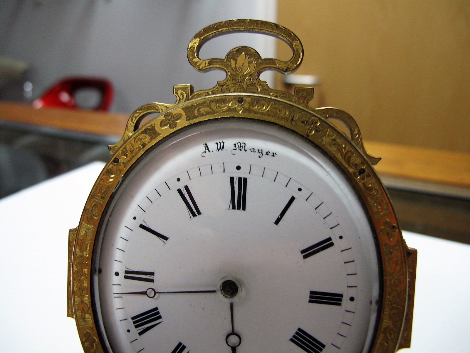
Quick check: how far is the minute hand at (155,293) from the roman numeral at (317,248) in cm? Just the number. Answer: 5.0
What is the Euclidean distance between the surface at (94,281) and the surface at (136,301) in cm? Just the number. Answer: 1.4
Camera distance of the roman numeral at (317,248) in cm? Just the number. Answer: 16.3
Can you measure the surface at (211,95) to the surface at (255,280) in cm? Just the number. Answer: 5.6
For this image, is the surface at (211,95) less than 39 cm away from the camera? Write 1 for yes and 0 for no. Answer: 1
Give me the range from the camera to the minute hand at (155,293). In cm, please. Just the number. Answer: 16.9
For this image, determine the depth of the surface at (136,301). In cm, please. Just the number. Answer: 17.1
What distance separates the surface at (255,280) from the camera in cm? Just the number. Answer: 16.7
